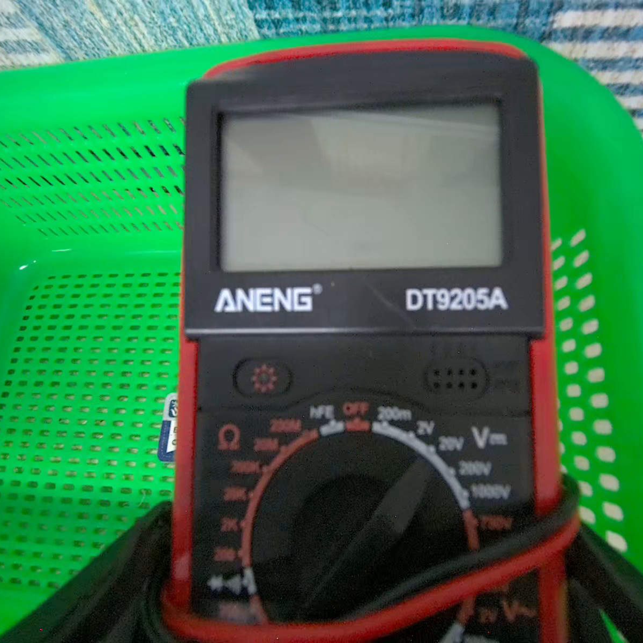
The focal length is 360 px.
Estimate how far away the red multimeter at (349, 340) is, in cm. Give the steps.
Actual span ≈ 8.5 cm
Opposite edges: (183, 339), (552, 342)
Apparent span = √((552 − 183)² + (342 − 339)²) = 369 px
Depth = focal length × actual span / apparent span = 360 × 8.5 / 369 = 8.3 cm
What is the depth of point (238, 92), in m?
0.088
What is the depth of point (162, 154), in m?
0.175
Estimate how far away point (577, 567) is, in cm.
7.8
